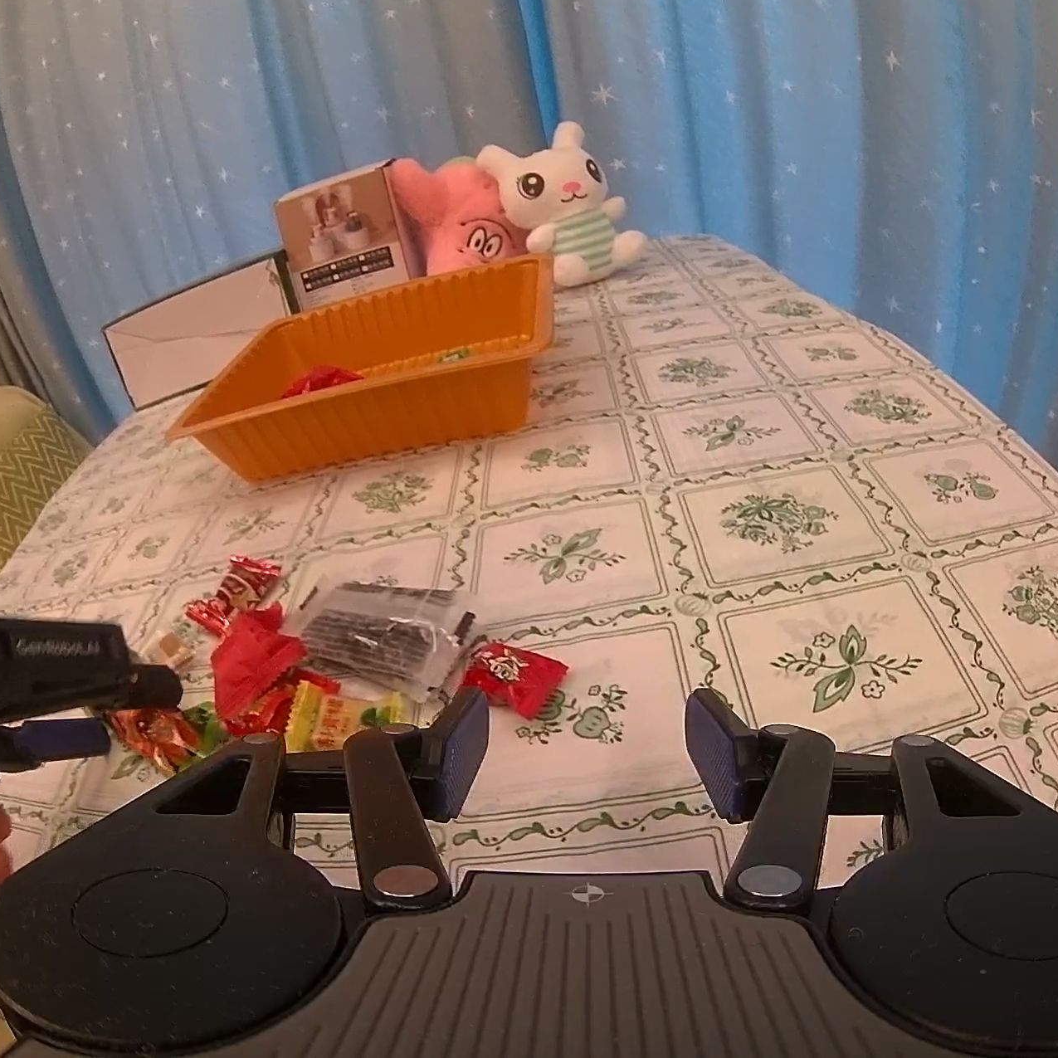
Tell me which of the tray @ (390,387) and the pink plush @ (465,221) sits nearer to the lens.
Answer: The tray.
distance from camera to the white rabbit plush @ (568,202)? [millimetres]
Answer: 566 millimetres, roughly.
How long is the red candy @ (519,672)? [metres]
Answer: I make the red candy @ (519,672) about 0.034 metres.
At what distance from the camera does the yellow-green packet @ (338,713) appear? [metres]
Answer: 0.213 metres, roughly.
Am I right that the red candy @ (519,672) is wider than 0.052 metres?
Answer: No.
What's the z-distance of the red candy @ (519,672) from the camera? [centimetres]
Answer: The camera is 22.0 centimetres from the red candy @ (519,672).
